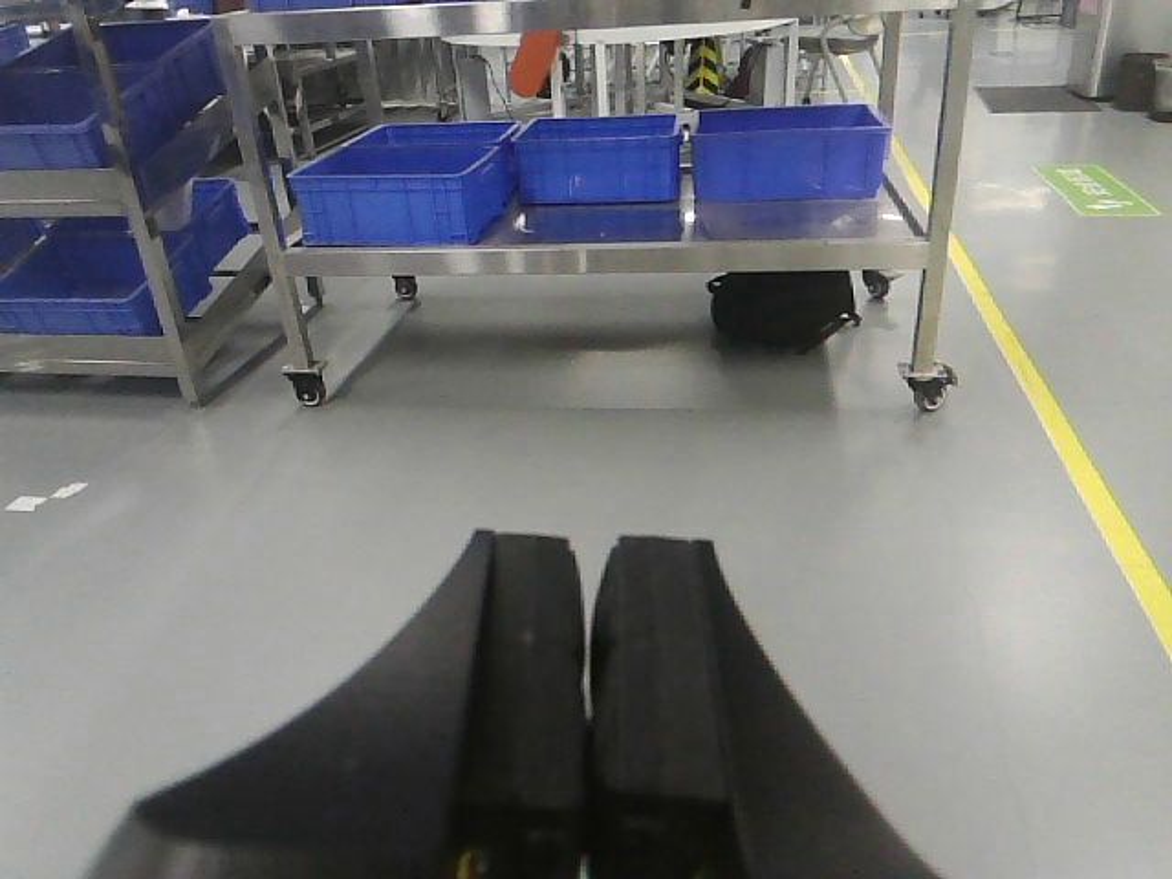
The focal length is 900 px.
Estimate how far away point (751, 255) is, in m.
1.869
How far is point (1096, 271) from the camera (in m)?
2.631
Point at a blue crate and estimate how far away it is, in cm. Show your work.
Pixel: (766, 154)
Edges: (692, 154), (886, 151)
Span in pixels = sqrt((886 - 692)^2 + (154 - 151)^2) = 194 px
Actual span: about 43.7 cm
Depth = focal length * actual span / span in pixels = 900 * 43.7 / 194 = 202.7 cm
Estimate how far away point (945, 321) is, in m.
2.372
